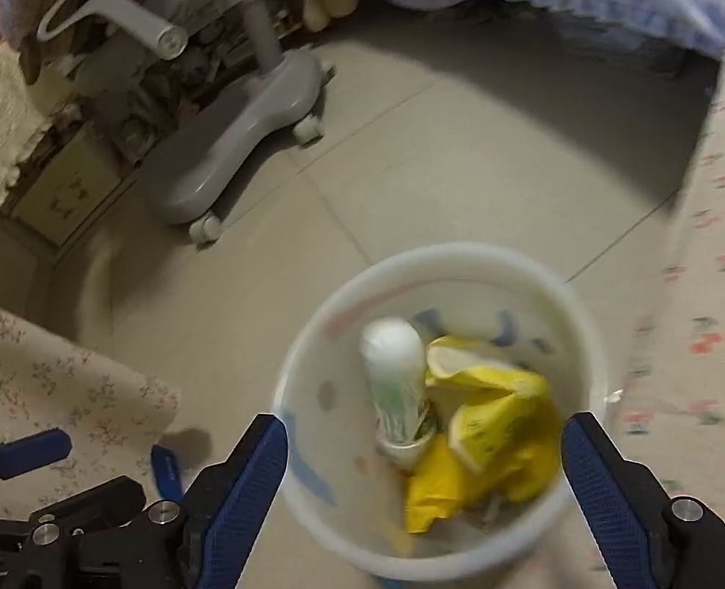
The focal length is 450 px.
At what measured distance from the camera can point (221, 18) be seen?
1360 mm

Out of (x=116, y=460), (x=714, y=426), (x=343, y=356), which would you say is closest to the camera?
(x=714, y=426)

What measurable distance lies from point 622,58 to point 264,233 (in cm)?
79.5

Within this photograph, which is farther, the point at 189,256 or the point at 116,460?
the point at 189,256

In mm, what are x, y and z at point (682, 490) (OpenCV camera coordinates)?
(124, 79, 134)

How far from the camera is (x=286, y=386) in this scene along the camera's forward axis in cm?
26.5

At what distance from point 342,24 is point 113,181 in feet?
3.159

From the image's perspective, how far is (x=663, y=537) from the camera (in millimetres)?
57

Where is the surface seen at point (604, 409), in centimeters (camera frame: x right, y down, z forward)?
(10.3, 5.0, 17.1)

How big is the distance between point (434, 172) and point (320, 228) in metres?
0.226

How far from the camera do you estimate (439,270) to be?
27.4 centimetres

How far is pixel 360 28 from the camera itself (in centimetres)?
129.9

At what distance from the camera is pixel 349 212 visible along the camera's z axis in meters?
0.803

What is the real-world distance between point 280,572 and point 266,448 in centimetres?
52.5

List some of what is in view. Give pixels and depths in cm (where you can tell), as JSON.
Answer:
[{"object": "white-and-green tube-like packet", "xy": [397, 382]}, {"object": "crumpled yellow wrapper", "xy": [481, 447], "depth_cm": 25.3}]

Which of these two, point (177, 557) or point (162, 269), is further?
point (162, 269)

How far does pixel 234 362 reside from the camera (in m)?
0.733

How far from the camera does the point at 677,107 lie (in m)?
0.609
